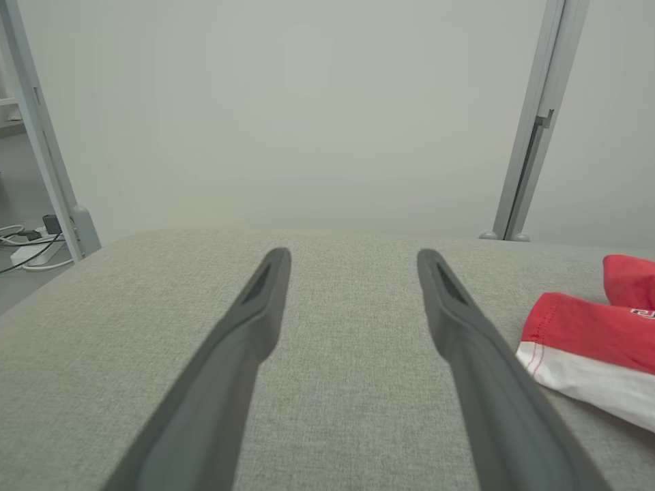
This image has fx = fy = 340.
(1) As seen in the photo, which lies farther from the camera: the surface at 368,208 or the surface at 207,280?
Solution: The surface at 368,208 sits farther back.
(2) As seen in the photo, which lies farther from the camera: the surface at 428,210 or the surface at 25,330?
Solution: The surface at 428,210 sits farther back.
(3) What's the camera depth reading for the surface at 31,418? A rough figure will do.
Solution: 9 inches or so.
(4) Would you say the surface at 50,427 lies more than 4 inches from where the camera is? Yes or no?
Solution: Yes.
(5) What's the spatial distance between the surface at 589,316 and the surface at 428,210? A rough figure will do.
Solution: Around 20 inches.
(6) Distance of the surface at 589,316 from the lens? A rough figure will do.
Solution: Looks like 8 inches.
(7) Please give distance of the surface at 25,330 from the surface at 368,208. A rough figure will do.
Solution: Around 22 inches.
